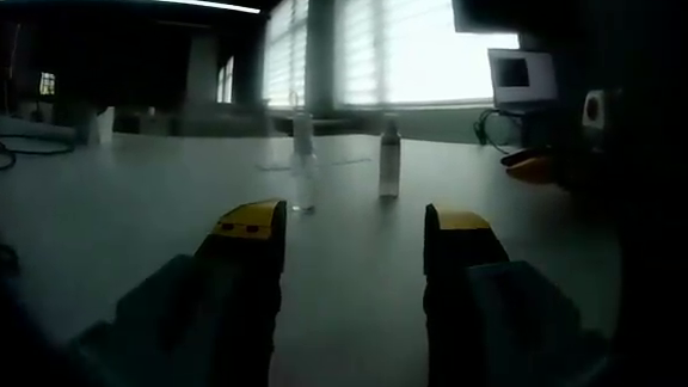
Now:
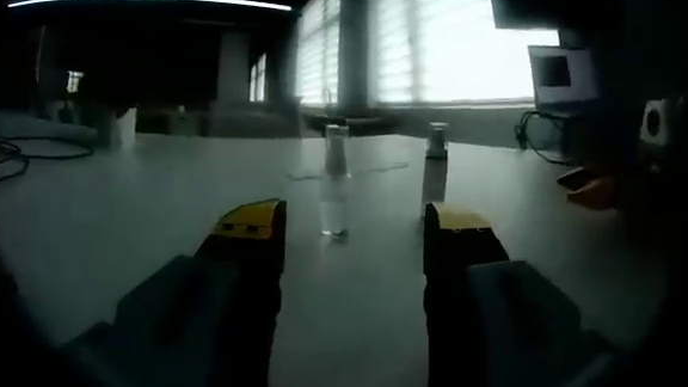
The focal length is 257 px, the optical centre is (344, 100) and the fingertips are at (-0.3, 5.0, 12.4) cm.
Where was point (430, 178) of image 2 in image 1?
[386, 163]
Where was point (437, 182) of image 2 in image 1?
[392, 166]
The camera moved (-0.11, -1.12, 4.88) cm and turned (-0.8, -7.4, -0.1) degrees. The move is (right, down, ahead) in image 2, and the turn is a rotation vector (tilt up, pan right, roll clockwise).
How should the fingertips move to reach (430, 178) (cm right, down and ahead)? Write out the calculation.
Same point in image 1: (386, 163)
Lens distortion: too large to triangulate
Depth ≈ 28.8 cm
Right of the camera ≈ 10.4 cm
Down from the camera ≈ 9.4 cm
From the fingertips = (right, down, depth) - fingertips = (10.4, 9.4, 28.8) - (-0.3, 5.0, 12.4) = (10.7, 4.4, 16.4) cm
Between the fingers? no
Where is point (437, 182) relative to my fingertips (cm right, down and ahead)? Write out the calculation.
Same point in image 1: (392, 166)
Lens distortion: too large to triangulate
Depth ≈ 28.4 cm
Right of the camera ≈ 11.2 cm
Down from the camera ≈ 9.9 cm
From the fingertips = (right, down, depth) - fingertips = (11.2, 9.9, 28.4) - (-0.3, 5.0, 12.4) = (11.5, 4.9, 16.0) cm
Between the fingers? no
